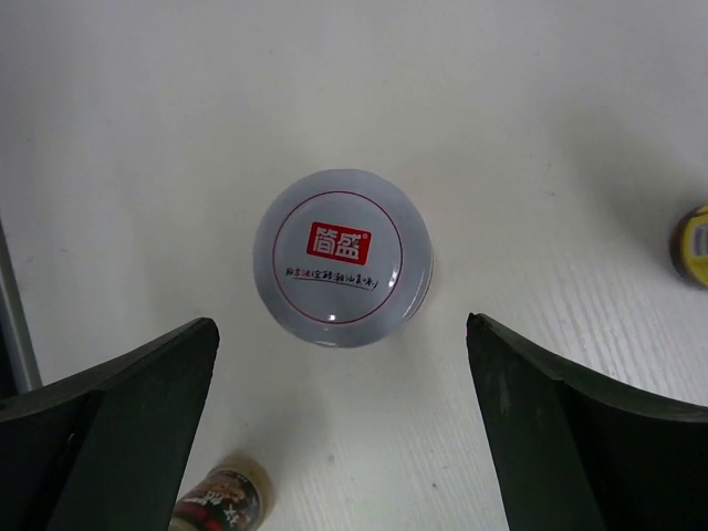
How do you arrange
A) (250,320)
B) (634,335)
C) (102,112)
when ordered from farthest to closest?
1. (102,112)
2. (250,320)
3. (634,335)

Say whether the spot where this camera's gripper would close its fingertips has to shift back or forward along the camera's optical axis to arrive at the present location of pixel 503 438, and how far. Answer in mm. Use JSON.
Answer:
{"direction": "back", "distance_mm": 36}

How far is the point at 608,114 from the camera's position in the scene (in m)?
0.219

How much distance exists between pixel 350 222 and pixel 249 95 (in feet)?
0.506

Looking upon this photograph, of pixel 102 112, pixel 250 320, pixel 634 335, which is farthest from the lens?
pixel 102 112

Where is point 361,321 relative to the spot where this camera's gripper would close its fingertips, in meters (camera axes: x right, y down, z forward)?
(0.007, -0.002, -0.007)

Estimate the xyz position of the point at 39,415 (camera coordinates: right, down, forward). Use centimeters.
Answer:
(-5.1, 2.4, 7.0)

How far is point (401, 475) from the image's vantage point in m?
0.229

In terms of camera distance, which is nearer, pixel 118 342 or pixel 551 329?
pixel 551 329

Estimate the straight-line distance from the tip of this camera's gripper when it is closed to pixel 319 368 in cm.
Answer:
9.9

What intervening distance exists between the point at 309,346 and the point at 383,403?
5.0cm

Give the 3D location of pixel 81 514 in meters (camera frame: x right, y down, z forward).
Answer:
(-0.050, 0.044, 0.078)

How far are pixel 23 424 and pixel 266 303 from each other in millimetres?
86

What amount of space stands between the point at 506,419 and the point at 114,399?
9.1cm

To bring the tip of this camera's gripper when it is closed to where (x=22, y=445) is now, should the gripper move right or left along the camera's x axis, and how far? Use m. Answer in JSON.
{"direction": "left", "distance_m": 0.045}

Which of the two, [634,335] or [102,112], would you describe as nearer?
[634,335]

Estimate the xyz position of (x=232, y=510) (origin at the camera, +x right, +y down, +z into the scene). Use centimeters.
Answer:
(-5.8, 11.4, 20.5)

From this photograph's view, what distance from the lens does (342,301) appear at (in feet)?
0.468

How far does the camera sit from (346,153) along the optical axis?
0.243m

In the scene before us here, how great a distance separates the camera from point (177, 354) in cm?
11.8

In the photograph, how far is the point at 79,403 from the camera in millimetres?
79

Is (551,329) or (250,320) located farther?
(250,320)

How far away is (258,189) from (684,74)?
0.227 metres

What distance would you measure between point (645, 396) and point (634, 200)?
0.170 metres

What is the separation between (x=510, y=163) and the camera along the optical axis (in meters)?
0.227

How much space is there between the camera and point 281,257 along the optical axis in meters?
0.147

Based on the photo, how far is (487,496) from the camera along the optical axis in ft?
0.723
